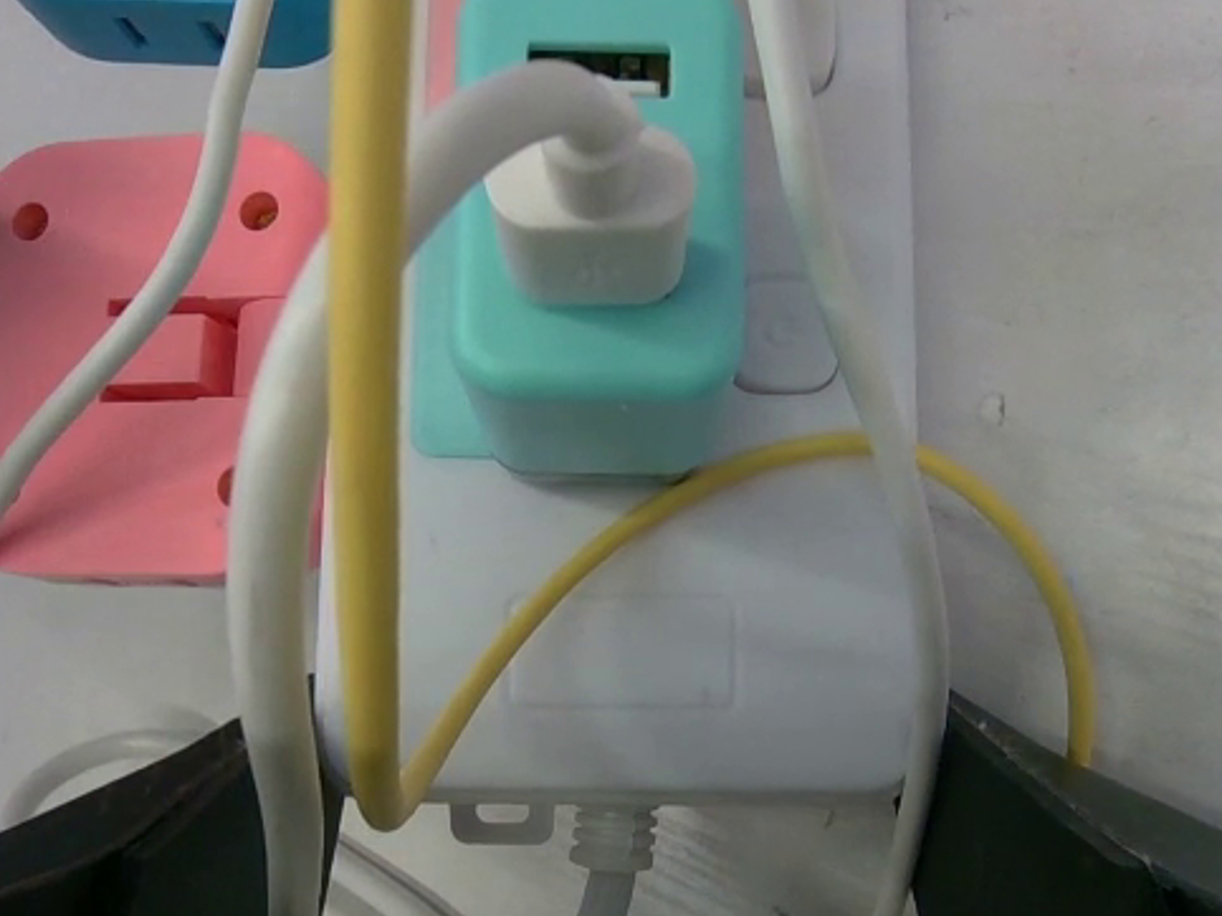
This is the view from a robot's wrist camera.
Please work out how wide the white plug at column 593, row 223 is. -> 1.5 cm
Could you estimate how far the white plug at column 593, row 223 is from the camera? -> 7.4 cm
What's the camera depth reading for the teal plug at column 588, row 390? -> 8.5 cm
